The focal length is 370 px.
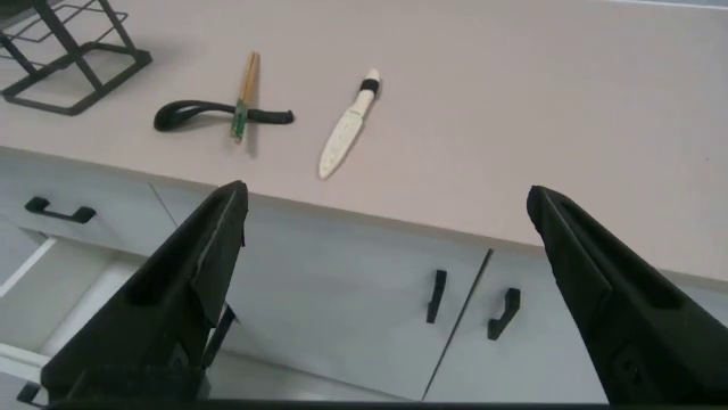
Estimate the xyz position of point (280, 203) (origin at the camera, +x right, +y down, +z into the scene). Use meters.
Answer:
(-0.077, -0.002, 0.348)

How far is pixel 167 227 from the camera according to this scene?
18.62 inches

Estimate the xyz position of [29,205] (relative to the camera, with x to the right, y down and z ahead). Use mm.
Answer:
(-454, 0, 497)

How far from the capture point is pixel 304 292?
541mm

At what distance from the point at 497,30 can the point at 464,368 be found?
58.8cm

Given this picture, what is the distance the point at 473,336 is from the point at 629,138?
13.08 inches

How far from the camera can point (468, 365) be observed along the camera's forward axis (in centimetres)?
64.8

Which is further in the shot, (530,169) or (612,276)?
(530,169)

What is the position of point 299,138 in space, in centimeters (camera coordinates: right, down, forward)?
(-6.8, -7.3, 40.1)

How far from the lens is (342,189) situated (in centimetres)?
35.2

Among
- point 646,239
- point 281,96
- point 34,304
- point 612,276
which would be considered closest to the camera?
point 612,276

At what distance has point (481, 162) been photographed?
384 mm

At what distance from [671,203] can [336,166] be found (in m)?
0.33

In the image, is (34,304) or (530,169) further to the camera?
(34,304)

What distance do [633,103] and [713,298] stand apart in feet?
0.83

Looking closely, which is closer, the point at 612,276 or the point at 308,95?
the point at 612,276

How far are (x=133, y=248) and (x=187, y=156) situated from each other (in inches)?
10.72

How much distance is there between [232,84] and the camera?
467 millimetres

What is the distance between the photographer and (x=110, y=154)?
37.8 centimetres

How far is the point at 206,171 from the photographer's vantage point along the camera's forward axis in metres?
0.36

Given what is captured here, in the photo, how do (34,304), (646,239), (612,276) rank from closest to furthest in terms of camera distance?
(612,276)
(646,239)
(34,304)

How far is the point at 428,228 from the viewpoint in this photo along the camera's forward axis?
0.33 meters

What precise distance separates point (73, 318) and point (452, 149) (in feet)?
2.41
